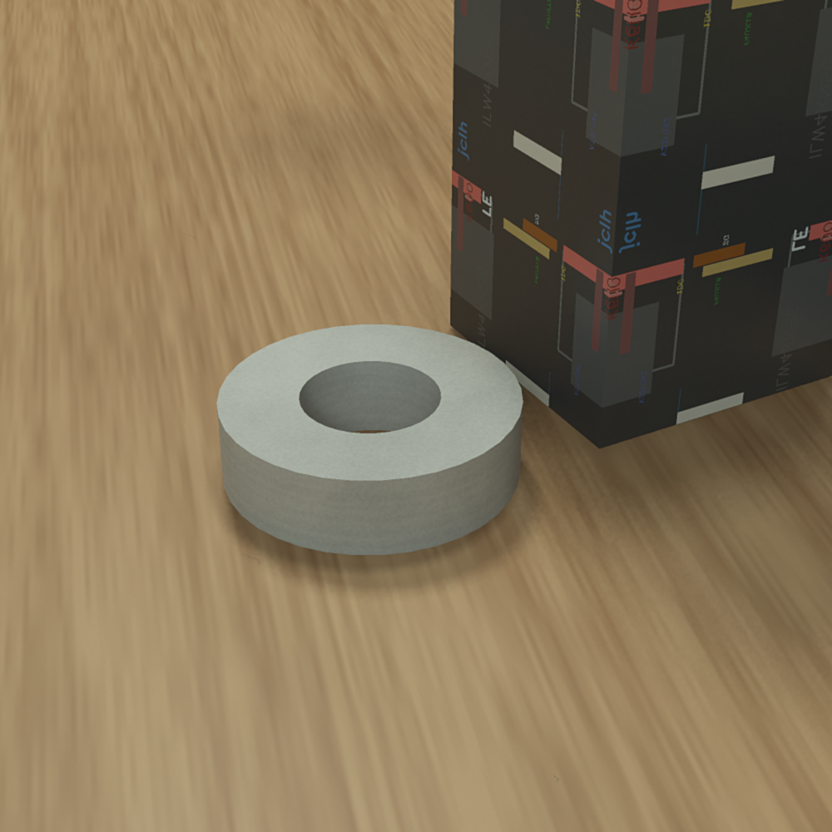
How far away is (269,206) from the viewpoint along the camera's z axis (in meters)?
0.475

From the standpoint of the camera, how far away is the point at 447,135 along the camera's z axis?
0.528m

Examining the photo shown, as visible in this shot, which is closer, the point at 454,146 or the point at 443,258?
the point at 454,146

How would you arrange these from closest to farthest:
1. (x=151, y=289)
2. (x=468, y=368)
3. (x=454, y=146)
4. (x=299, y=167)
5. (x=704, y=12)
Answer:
(x=704, y=12), (x=468, y=368), (x=454, y=146), (x=151, y=289), (x=299, y=167)

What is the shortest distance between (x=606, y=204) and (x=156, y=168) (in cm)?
22.3

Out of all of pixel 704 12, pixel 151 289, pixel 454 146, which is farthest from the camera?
pixel 151 289

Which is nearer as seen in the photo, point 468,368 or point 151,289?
point 468,368

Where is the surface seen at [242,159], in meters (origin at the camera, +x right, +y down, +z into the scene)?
(-0.059, -0.087, 0.509)

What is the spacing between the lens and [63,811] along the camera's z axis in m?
0.256

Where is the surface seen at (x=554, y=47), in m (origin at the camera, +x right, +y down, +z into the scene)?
(0.030, -0.080, 0.326)

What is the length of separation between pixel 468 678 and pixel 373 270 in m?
0.178

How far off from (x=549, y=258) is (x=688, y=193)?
0.124 ft

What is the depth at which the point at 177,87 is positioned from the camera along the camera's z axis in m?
0.571

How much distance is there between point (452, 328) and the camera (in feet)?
1.328

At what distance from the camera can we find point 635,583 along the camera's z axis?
0.309 metres

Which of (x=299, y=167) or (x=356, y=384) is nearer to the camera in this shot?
(x=356, y=384)

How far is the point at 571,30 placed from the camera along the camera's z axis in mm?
318

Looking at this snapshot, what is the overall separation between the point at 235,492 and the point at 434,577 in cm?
5.0

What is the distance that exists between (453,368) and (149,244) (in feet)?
0.467

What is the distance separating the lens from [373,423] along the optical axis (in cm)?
35.9

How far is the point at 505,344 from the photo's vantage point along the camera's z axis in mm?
380

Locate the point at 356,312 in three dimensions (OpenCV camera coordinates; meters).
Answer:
(-0.016, -0.029, 0.413)

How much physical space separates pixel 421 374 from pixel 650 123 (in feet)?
0.255
